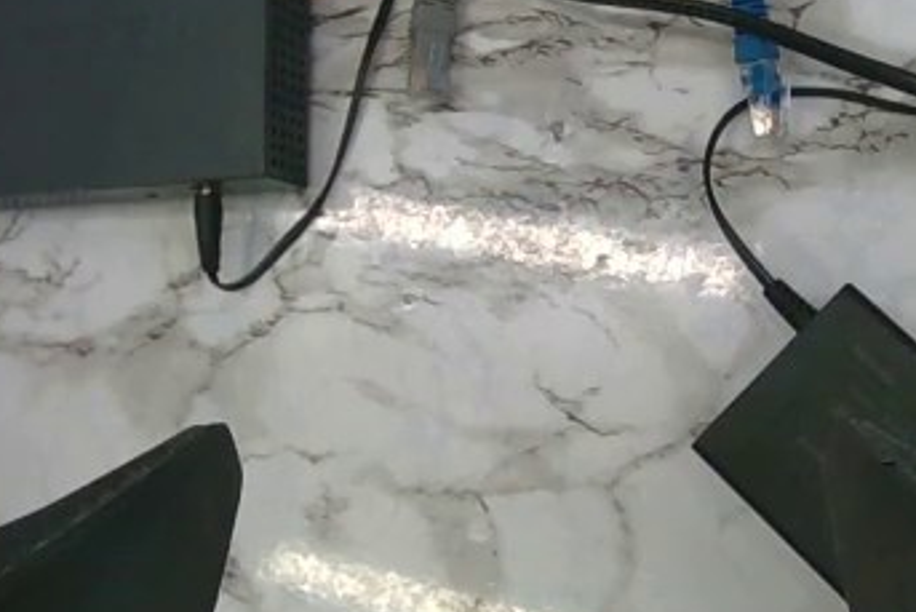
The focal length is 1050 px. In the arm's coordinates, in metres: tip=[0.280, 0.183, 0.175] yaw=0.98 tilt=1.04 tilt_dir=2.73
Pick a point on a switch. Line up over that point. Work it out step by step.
Switch: at (94, 33)
Spot straight below the gripper: (686, 450)
Error right in the picture ≈ -0.192 m
Error up in the picture ≈ 0.137 m
Picture right, in the arm's axes = (cos(yaw), sin(yaw)) = (cos(0.98), sin(0.98)) = (0.557, 0.830)
Picture up, in the arm's axes = (-sin(yaw), cos(yaw)) = (-0.830, 0.557)
Move = error right × picture right + error up × picture up = -0.192 × (0.557, 0.830) + 0.137 × (-0.830, 0.557) = (-0.221, -0.083) m
Goal = tip + move = (0.280, 0.183) + (-0.221, -0.083) = (0.059, 0.100) m
Length of the move = √((-0.221)² + (-0.083)²) = 0.236 m
Lined up already (within 0.02 m)? 0.236 ≥ 0.02, so no
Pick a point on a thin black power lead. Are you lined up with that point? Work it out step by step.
Thin black power lead: at (209, 223)
Spot straight below the gripper: (686, 450)
Error right in the picture ≈ -0.155 m
Error up in the picture ≈ 0.074 m
Picture right, in the arm's axes = (cos(yaw), sin(yaw)) = (cos(0.98), sin(0.98)) = (0.557, 0.830)
Picture up, in the arm's axes = (-sin(yaw), cos(yaw)) = (-0.830, 0.557)
Move = error right × picture right + error up × picture up = -0.155 × (0.557, 0.830) + 0.074 × (-0.830, 0.557) = (-0.148, -0.087) m
Goal = tip + move = (0.280, 0.183) + (-0.148, -0.087) = (0.132, 0.096) m
Length of the move = √((-0.148)² + (-0.087)²) = 0.172 m
Lined up (within 0.02 m)? 0.172 ≥ 0.02, so no
